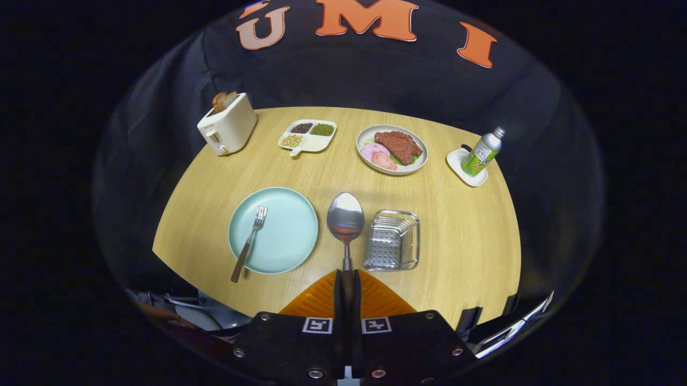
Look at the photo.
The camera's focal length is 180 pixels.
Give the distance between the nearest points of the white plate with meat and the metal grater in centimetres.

Approximately 14.8 cm.

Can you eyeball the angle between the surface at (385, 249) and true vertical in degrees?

Approximately 89 degrees.

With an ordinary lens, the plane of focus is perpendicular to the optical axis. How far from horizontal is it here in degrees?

Approximately 31 degrees.

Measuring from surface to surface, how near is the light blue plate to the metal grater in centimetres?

Approximately 9.5 cm.

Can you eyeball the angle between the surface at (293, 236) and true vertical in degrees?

Approximately 87 degrees.

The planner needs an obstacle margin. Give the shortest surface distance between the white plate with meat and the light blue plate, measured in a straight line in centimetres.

Approximately 17.9 cm.

